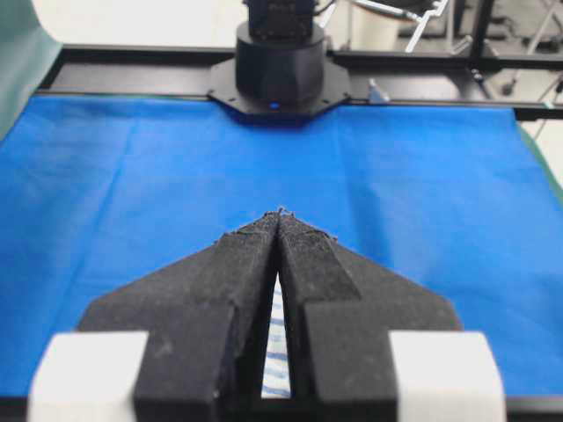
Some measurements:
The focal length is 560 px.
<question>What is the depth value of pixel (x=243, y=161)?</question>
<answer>746 mm, roughly.</answer>
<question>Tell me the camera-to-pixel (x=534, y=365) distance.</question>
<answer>About 87 mm.</answer>
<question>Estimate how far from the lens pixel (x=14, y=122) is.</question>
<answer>Approximately 821 mm.</answer>
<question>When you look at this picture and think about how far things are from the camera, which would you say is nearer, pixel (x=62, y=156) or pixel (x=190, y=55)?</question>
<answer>The nearer one is pixel (x=62, y=156).</answer>
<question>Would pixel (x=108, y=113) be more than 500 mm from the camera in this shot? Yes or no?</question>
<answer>yes</answer>
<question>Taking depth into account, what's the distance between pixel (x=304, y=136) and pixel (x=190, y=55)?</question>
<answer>Around 318 mm.</answer>
